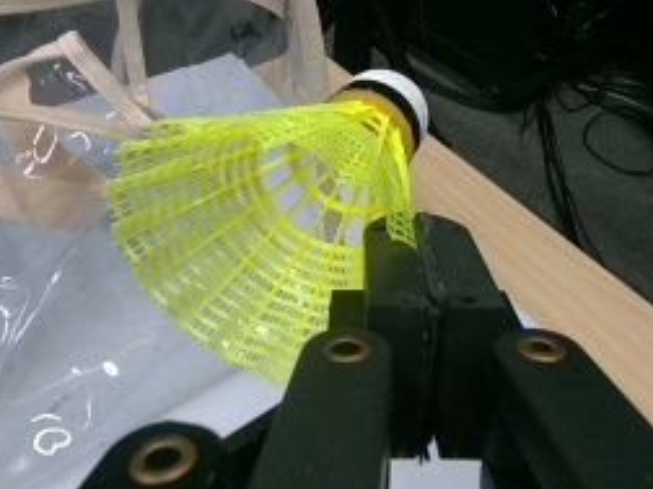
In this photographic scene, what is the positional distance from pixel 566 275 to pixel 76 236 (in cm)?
33.4

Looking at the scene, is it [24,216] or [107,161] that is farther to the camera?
[107,161]

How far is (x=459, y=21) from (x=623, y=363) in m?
1.439

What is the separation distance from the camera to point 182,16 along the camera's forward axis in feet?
1.245

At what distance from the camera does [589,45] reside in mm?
1660

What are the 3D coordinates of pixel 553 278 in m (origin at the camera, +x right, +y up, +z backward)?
(0.163, -0.024, -0.394)

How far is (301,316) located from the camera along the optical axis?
15.3cm

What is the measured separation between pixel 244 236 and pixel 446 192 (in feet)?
1.036

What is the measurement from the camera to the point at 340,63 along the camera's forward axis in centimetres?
158.4

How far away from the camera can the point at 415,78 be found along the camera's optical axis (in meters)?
1.683

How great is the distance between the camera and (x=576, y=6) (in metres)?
1.610

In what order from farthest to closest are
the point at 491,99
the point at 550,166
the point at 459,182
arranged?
the point at 491,99 > the point at 550,166 > the point at 459,182

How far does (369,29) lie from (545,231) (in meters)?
1.218

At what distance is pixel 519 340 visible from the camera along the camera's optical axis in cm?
7.2

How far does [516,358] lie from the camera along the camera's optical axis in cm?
6.9

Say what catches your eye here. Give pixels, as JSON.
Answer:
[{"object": "white cork", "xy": [397, 94]}]

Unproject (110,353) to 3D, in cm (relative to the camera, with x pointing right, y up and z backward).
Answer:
(-11.7, -5.9, -31.7)

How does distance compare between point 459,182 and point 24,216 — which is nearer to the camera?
point 24,216
